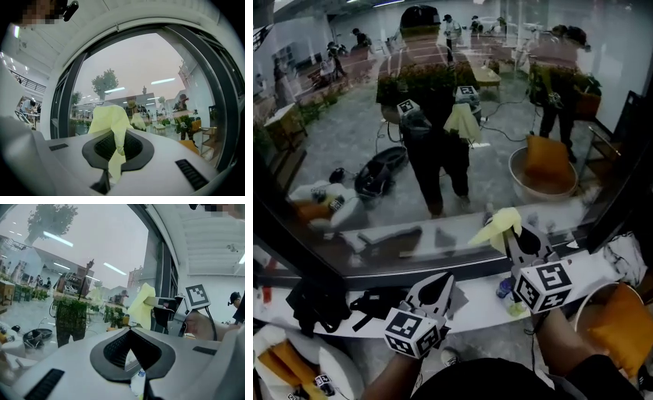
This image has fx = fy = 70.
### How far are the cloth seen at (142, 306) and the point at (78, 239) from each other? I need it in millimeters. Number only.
693

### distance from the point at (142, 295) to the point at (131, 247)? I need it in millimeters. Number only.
816

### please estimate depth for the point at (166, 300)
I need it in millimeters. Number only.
181

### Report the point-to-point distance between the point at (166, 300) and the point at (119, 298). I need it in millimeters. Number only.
588

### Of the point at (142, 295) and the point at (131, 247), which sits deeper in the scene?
point at (131, 247)

